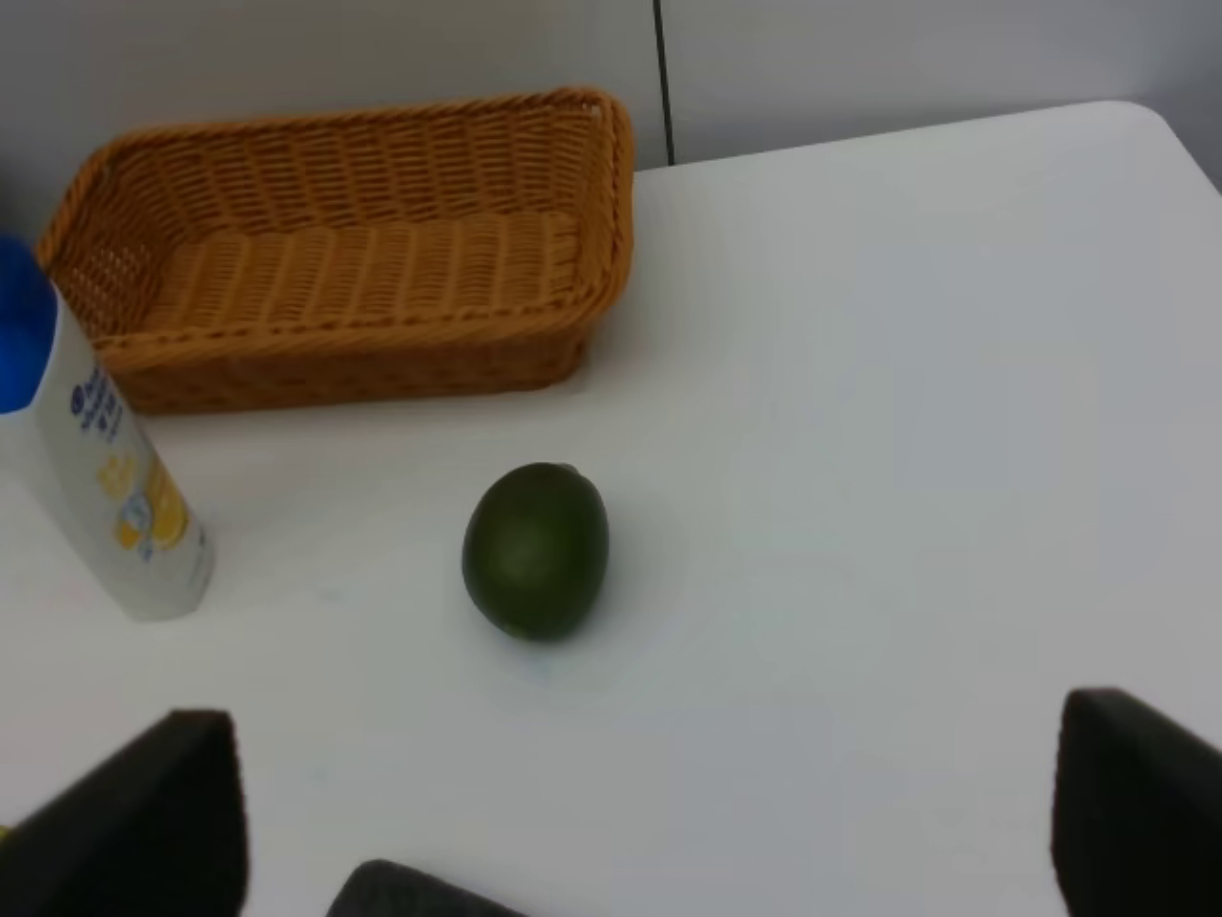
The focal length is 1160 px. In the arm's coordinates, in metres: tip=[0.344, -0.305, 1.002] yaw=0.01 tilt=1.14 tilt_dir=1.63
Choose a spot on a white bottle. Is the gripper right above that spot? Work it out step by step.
White bottle: pixel (73, 440)
Spot straight below the gripper: below the image
Offset right in the image ≈ -0.196 m
Offset up in the image ≈ 0.219 m
Image right, in the arm's axes = (cos(yaw), sin(yaw)) = (cos(0.01), sin(0.01)) = (1.000, 0.010)
Image up, in the arm's axes = (-sin(yaw), cos(yaw)) = (-0.010, 1.000)
Move = offset right * image right + offset up * image up = -0.196 * (1.000, 0.010) + 0.219 * (-0.010, 1.000) = (-0.198, 0.217) m
Target = tip + move = (0.344, -0.305) + (-0.198, 0.217) = (0.146, -0.088) m
Distance to move = sqrt((-0.198)^2 + 0.217^2) = 0.294 m
Lined up (within 0.02 m)? 0.294 >= 0.02, so no
